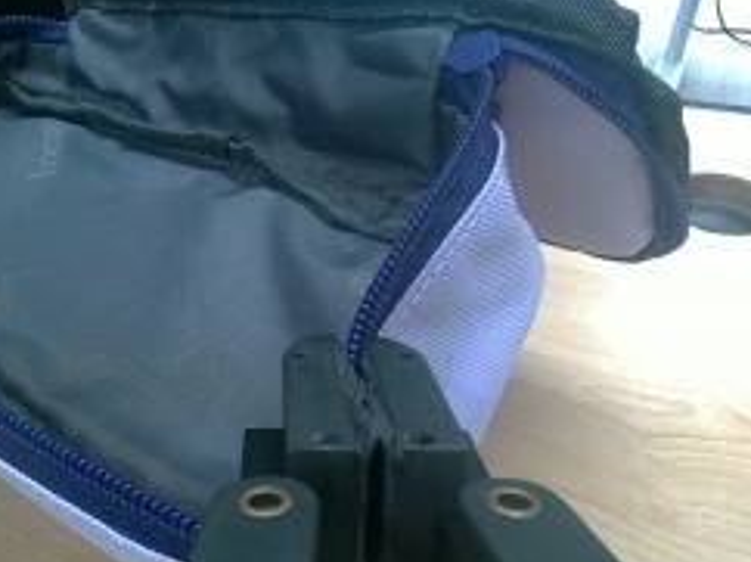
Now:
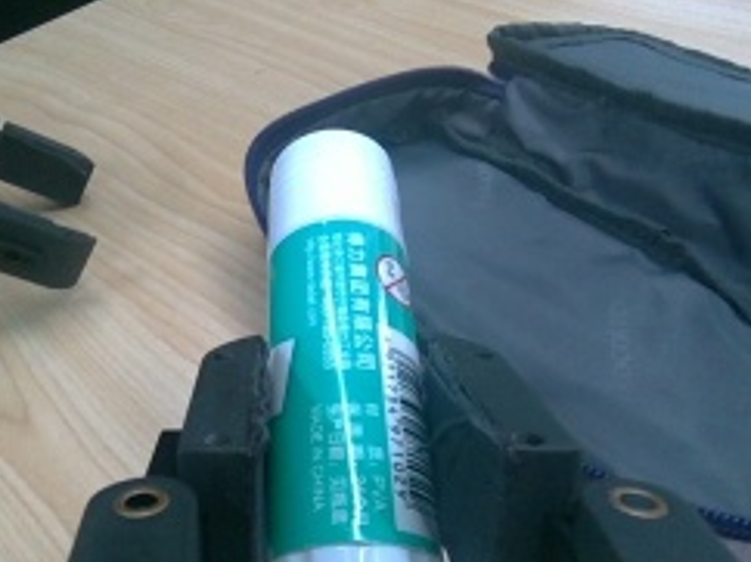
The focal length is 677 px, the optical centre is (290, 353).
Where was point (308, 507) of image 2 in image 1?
out of view
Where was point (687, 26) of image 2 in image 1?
hidden
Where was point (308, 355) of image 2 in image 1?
out of view
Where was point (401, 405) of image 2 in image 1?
out of view
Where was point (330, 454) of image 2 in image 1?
out of view
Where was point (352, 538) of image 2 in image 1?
out of view
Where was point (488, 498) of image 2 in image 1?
on the gripper
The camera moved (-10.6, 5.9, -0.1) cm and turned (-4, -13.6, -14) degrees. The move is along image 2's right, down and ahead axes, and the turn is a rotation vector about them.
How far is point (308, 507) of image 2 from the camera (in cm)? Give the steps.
Match in image 1: out of view, so can't triangulate
Depth ≈ 8.3 cm
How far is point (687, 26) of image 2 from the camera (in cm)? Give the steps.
Match in image 1: hidden, so can't triangulate
Depth ≈ 34.7 cm
